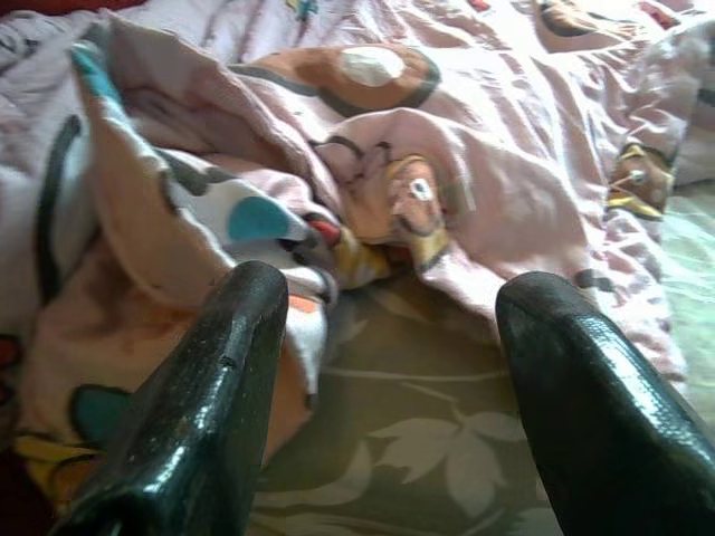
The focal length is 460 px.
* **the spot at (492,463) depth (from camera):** 0.239 m
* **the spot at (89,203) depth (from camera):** 0.251 m
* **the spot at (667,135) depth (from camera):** 0.347 m
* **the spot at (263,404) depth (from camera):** 0.078 m
